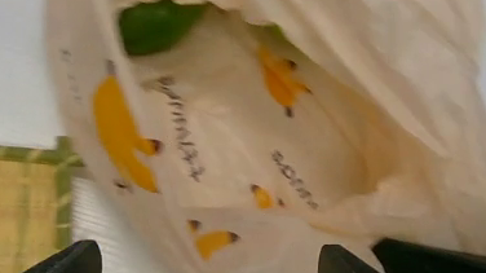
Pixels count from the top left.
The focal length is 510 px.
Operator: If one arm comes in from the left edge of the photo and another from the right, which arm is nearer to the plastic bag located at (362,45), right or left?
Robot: Right.
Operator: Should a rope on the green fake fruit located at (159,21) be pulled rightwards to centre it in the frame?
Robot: Yes.
